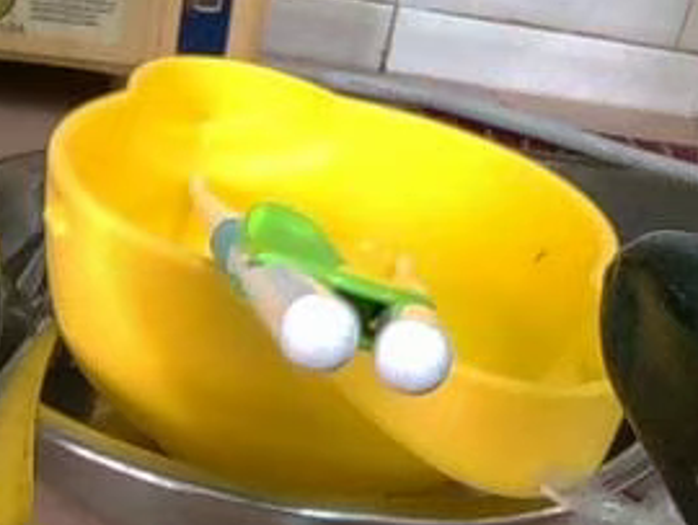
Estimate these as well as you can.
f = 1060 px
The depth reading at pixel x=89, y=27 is 355 millimeters.
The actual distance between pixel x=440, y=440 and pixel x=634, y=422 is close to 50 millimeters.
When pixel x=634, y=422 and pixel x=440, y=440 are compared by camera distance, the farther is pixel x=440, y=440.
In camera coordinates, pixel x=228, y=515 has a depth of 159 millimeters.
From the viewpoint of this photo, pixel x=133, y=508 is 164 millimeters away.
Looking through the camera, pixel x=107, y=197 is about 207 millimeters away.
